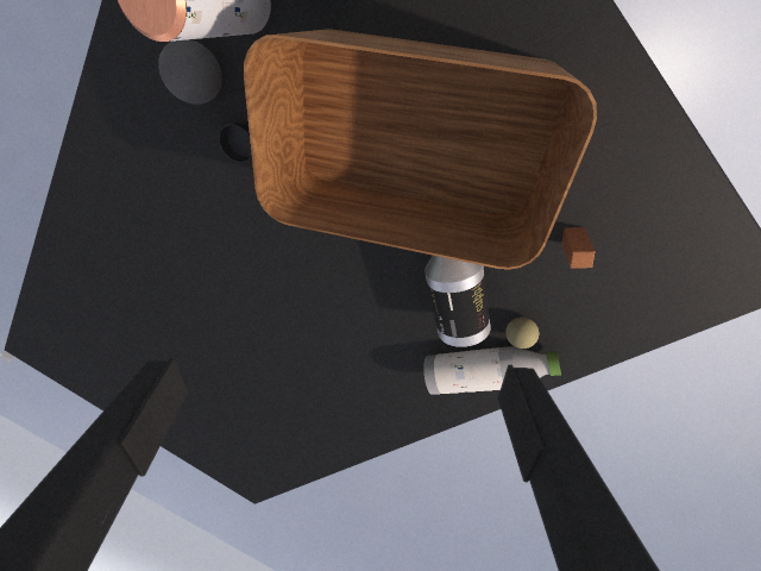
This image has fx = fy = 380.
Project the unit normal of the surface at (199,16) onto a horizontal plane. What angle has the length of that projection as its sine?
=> 90 degrees.
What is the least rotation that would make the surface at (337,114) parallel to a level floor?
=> 0 degrees.
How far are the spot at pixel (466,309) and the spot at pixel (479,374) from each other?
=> 11.9 centimeters.
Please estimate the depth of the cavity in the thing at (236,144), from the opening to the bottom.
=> 1.3 centimeters.
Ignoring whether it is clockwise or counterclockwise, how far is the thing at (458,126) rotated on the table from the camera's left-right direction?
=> 6 degrees.
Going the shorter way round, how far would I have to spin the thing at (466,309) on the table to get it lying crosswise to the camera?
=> 76 degrees.
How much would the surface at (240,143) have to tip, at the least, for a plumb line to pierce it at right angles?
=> 0 degrees.
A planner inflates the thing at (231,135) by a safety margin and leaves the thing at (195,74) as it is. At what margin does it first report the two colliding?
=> 2.7 centimeters.
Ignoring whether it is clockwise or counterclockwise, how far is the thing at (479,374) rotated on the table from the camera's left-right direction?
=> 22 degrees.
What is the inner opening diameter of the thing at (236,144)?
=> 4.0 centimeters.
